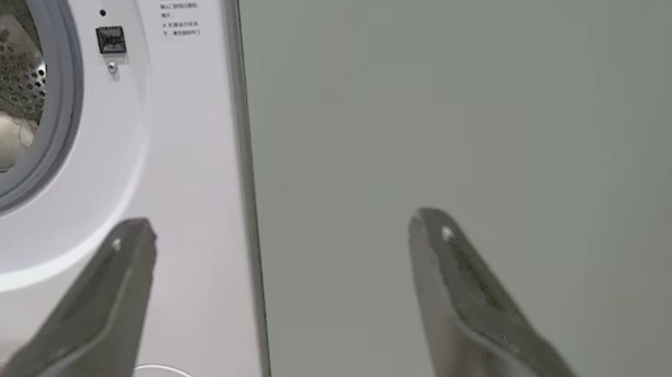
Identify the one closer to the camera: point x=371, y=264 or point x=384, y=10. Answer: point x=384, y=10
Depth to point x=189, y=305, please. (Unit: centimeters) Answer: 58.5cm
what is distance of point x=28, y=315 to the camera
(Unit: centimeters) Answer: 60.3cm
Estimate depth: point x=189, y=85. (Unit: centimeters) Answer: 47.5cm
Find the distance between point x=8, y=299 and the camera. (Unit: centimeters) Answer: 59.4cm
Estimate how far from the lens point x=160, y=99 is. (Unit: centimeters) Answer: 48.1cm
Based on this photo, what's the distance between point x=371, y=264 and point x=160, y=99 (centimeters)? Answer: 22.9cm
